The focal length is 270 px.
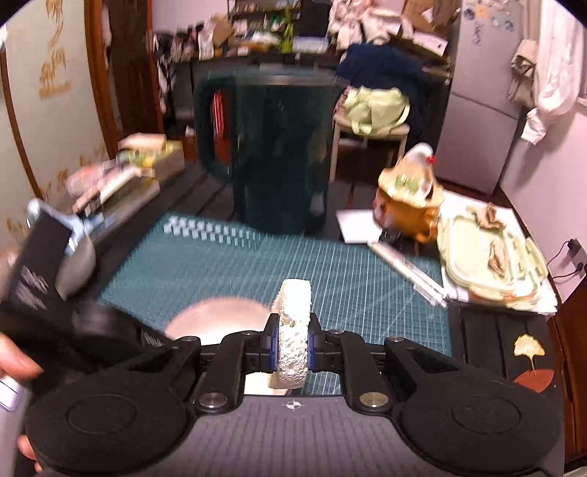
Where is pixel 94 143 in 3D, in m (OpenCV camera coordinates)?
(-1.316, -0.737, 1.319)

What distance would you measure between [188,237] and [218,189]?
14.4 centimetres

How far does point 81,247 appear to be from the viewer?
28.8 cm

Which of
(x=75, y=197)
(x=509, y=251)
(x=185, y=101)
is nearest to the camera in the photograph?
(x=509, y=251)

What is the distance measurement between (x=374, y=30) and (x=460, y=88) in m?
0.572

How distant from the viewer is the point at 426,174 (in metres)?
0.340

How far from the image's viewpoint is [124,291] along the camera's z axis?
31.8cm

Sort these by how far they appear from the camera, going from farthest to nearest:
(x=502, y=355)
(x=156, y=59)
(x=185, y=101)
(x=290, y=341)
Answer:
1. (x=185, y=101)
2. (x=156, y=59)
3. (x=502, y=355)
4. (x=290, y=341)

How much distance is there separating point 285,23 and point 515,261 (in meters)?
1.951

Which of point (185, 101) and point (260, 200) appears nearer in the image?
point (260, 200)

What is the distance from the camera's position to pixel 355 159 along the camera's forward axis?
4.850ft

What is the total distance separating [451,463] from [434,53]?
174.9cm

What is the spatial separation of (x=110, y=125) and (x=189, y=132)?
0.747 meters

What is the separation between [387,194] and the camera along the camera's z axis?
36.9 cm

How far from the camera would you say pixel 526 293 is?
275 millimetres

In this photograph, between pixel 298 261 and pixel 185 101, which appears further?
pixel 185 101

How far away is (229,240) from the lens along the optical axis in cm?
39.2

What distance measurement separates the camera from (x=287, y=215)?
378 millimetres

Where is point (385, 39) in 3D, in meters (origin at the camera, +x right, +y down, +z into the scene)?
(0.473, -1.132, 1.031)

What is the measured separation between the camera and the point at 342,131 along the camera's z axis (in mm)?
1083

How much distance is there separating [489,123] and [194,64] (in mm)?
2140

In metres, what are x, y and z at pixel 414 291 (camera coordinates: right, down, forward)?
(0.150, 0.045, 0.318)

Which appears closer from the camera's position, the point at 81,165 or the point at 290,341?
the point at 290,341
